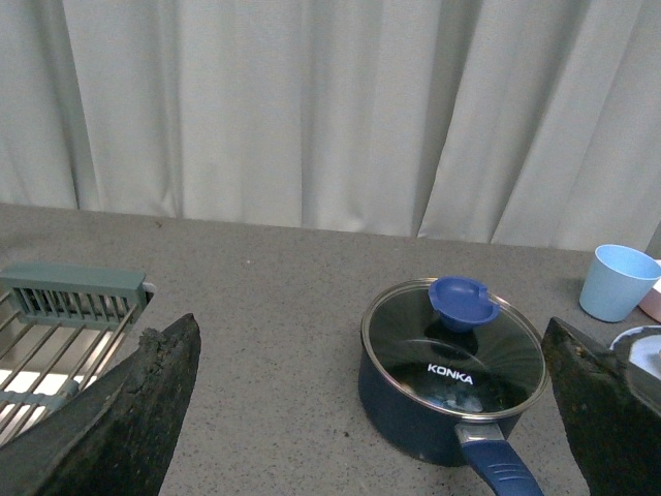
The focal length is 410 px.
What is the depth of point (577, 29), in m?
0.516
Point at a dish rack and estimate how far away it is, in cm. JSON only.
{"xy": [67, 315], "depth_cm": 59.3}
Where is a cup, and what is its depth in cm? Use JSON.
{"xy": [623, 273], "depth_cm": 50.8}
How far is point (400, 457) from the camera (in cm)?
37.6
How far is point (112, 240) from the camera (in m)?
0.646
